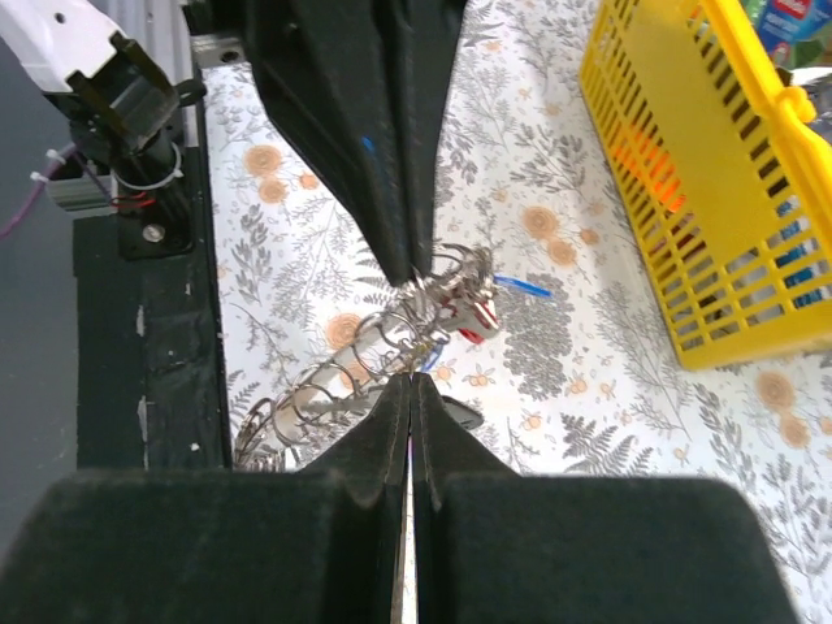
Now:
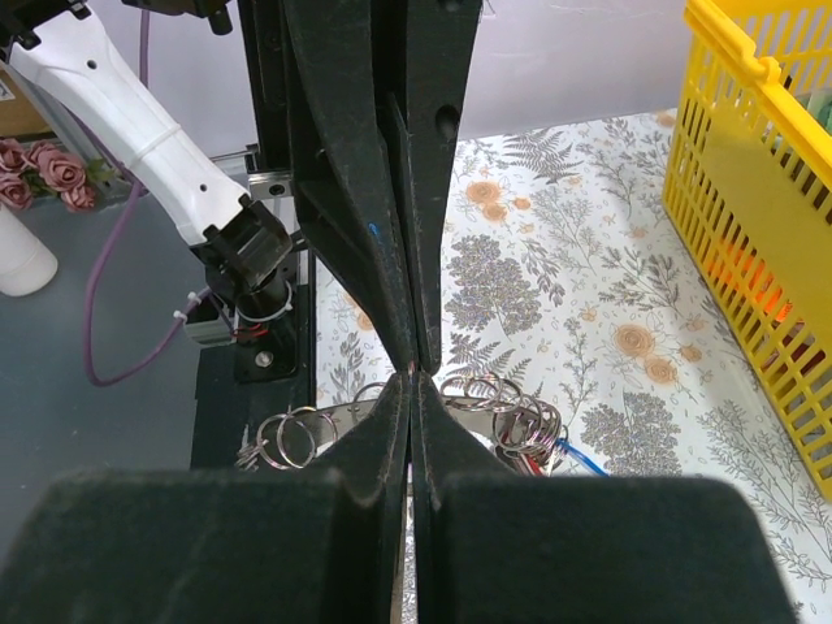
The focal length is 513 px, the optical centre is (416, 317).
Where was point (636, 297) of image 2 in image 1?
[545, 178]
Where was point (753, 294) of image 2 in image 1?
[652, 183]
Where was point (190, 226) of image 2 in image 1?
[46, 69]
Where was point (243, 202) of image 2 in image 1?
[116, 43]
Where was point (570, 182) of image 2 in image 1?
[488, 47]
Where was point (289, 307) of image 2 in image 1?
[178, 174]
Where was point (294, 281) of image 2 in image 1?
[181, 142]
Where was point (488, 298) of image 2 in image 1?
hidden
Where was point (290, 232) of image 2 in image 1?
[174, 82]
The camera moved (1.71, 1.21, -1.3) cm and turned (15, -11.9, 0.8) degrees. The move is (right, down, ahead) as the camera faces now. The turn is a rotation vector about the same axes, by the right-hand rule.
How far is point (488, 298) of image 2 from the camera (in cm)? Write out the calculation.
In image 1: hidden, so can't triangulate
Depth by eye ≈ 58.0 cm
